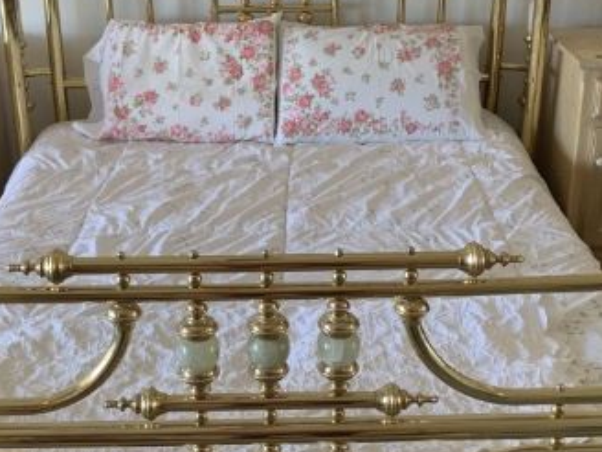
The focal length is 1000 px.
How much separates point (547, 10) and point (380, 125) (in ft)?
2.09

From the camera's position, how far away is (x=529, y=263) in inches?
82.8

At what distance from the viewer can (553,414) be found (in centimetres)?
131

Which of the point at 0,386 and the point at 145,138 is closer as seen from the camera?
the point at 0,386

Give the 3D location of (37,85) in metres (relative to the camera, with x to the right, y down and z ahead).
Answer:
(-0.85, -0.45, 3.22)

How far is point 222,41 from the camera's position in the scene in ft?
9.22

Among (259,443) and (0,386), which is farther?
(0,386)

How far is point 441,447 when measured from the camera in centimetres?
149

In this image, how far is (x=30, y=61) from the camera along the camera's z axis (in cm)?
322

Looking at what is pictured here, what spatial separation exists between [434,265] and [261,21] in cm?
185

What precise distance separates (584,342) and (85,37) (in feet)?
6.57

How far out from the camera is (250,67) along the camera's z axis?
2.79 metres

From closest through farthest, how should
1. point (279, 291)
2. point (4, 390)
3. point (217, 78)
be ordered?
point (279, 291)
point (4, 390)
point (217, 78)

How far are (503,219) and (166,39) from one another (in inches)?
43.4

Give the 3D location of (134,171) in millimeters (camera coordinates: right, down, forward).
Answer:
(-431, -141, 2594)

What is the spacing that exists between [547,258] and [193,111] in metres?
1.11

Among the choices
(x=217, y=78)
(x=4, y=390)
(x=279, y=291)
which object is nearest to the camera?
(x=279, y=291)

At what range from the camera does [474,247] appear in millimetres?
1173

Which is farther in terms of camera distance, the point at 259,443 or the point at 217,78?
the point at 217,78

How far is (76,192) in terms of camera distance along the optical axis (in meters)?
2.49

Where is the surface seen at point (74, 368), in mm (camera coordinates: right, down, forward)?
(-394, 247, 1737)

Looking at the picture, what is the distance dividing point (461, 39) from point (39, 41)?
1353 millimetres

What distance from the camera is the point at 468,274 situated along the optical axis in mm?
1201
